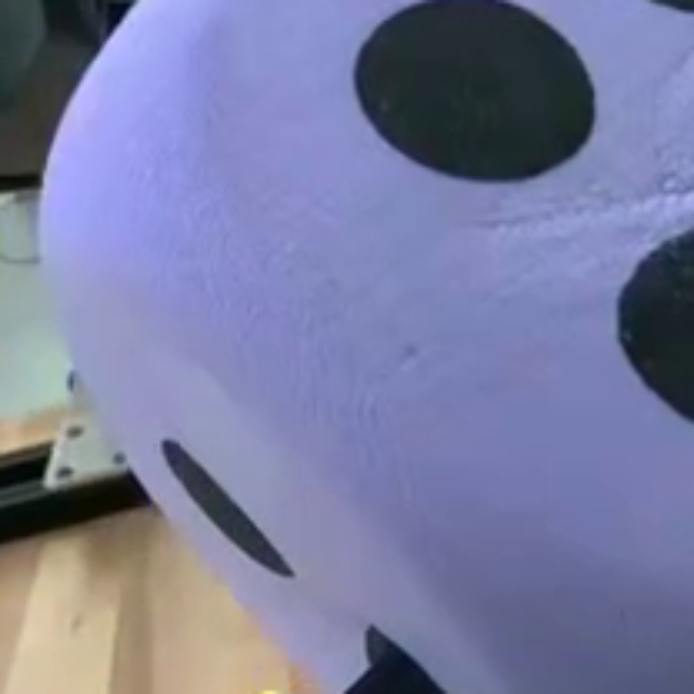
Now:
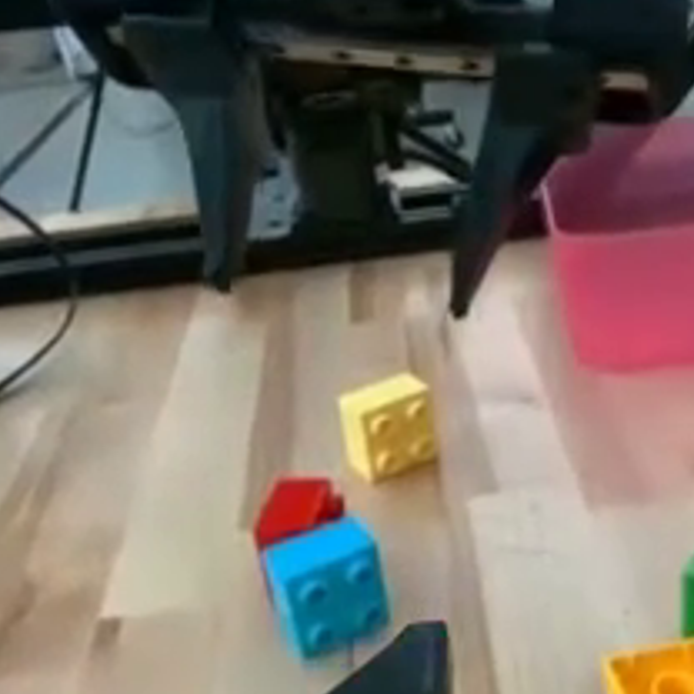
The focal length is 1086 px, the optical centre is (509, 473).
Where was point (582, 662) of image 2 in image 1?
out of view
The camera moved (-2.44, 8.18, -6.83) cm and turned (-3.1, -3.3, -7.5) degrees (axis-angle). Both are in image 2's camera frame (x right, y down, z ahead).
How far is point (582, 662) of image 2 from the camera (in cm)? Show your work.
Match in image 1: out of view, so can't triangulate
Depth ~ 32.7 cm
